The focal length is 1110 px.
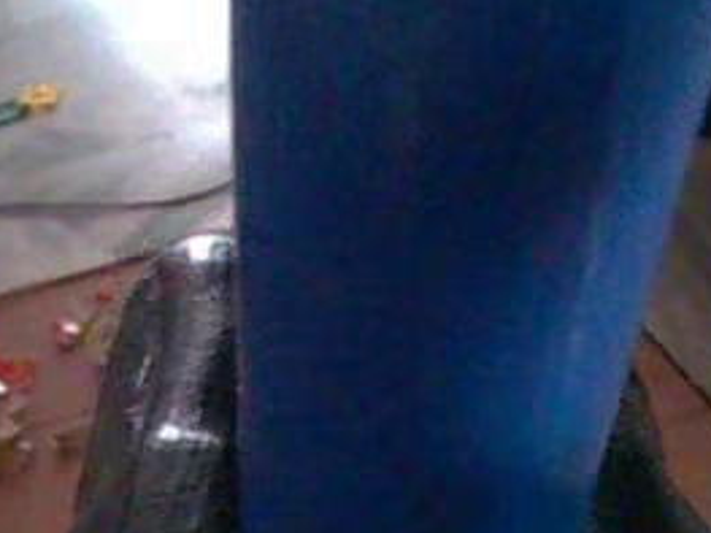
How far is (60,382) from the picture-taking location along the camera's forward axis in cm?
125.8

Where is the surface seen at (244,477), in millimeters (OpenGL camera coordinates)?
(-6, -11, -59)

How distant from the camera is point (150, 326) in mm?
82

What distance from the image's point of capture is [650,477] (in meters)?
0.07

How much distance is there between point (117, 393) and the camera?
7.7 centimetres

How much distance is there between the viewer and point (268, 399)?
5.5cm

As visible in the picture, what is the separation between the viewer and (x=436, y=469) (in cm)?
5.3

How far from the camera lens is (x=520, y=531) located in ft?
0.18

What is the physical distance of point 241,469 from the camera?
5.9 centimetres

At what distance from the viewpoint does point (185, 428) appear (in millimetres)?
69
